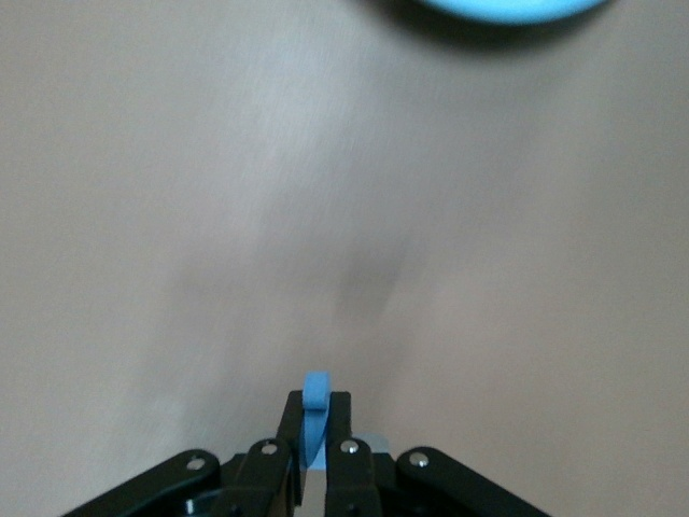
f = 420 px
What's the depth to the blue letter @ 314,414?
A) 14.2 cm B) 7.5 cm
A
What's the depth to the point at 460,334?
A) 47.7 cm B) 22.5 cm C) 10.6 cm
B
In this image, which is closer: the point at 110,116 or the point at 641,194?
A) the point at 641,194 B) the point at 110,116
B
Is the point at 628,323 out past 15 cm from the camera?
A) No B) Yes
B
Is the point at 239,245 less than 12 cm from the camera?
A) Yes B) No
B
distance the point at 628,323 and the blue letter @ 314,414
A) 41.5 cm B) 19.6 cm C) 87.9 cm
B
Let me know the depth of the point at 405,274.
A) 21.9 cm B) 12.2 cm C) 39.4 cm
A
